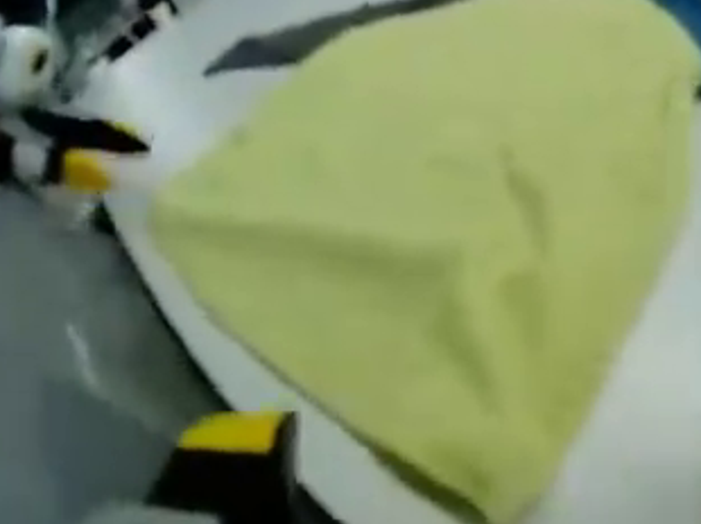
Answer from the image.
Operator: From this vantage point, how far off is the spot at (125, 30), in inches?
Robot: The camera sees the spot at (125, 30) at a depth of 179.5 in.
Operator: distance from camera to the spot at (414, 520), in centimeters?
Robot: The camera is separated from the spot at (414, 520) by 14.5 cm.
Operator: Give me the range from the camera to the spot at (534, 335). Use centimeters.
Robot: The distance between the lens and the spot at (534, 335) is 16.0 cm.
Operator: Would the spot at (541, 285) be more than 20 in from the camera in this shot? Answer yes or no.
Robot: No.
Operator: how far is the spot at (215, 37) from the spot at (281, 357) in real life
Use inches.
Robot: Going straight from the spot at (281, 357) to the spot at (215, 37) covers 31.4 in.
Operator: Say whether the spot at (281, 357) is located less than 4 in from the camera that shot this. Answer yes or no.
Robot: No.
